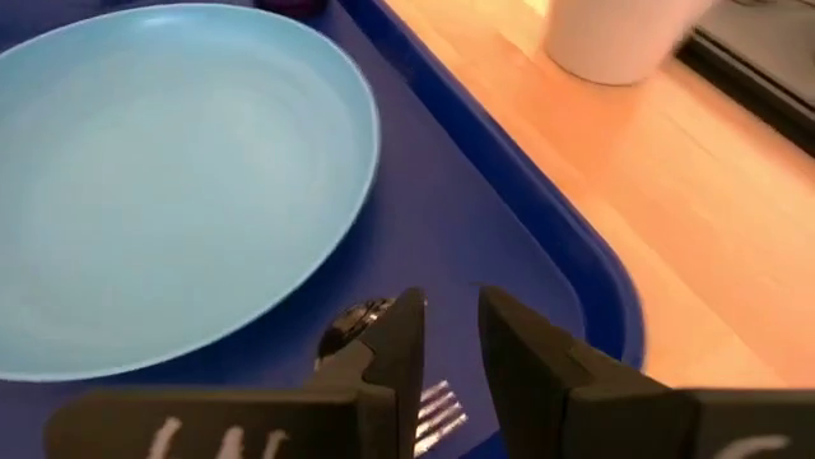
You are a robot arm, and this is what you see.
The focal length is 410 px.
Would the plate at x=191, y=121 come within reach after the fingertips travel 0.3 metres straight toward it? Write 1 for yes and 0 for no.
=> 1
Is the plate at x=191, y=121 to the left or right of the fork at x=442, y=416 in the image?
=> left
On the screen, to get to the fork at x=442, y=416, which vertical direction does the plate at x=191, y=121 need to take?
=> down
